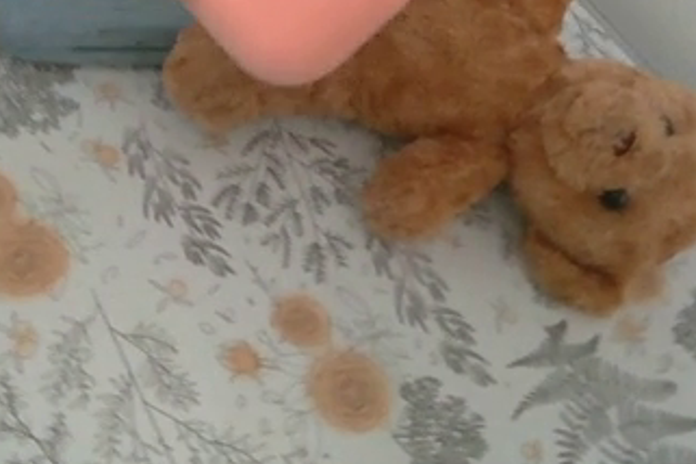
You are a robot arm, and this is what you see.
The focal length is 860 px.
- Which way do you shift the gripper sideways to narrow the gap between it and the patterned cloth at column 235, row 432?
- left
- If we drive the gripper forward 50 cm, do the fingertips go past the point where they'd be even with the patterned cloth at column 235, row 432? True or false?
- true
